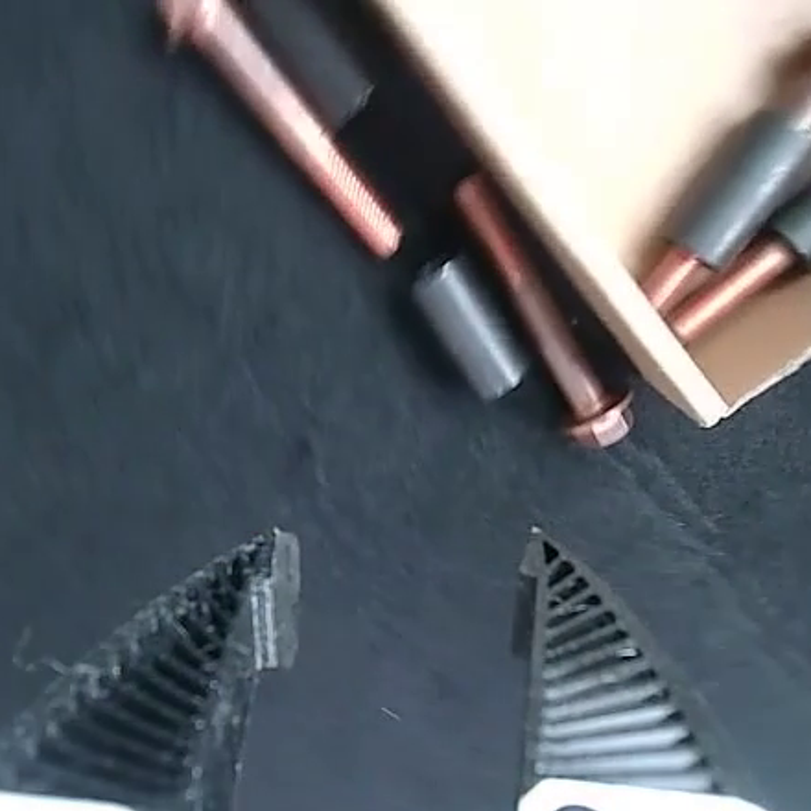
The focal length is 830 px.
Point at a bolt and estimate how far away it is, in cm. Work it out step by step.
Pixel: (603, 419)
Endpoints: (493, 196), (612, 444)
Span in the image = √((612 - 493)² + (444 - 196)²) = 275 px
Actual span ≈ 7.5 cm
Depth = focal length × actual span / span in the image = 830 × 7.5 / 275 = 22.6 cm
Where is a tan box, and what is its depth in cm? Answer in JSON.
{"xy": [596, 102], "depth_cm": 20.7}
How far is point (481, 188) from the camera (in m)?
0.21
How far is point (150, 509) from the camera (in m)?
0.24
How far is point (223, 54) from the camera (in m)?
0.20
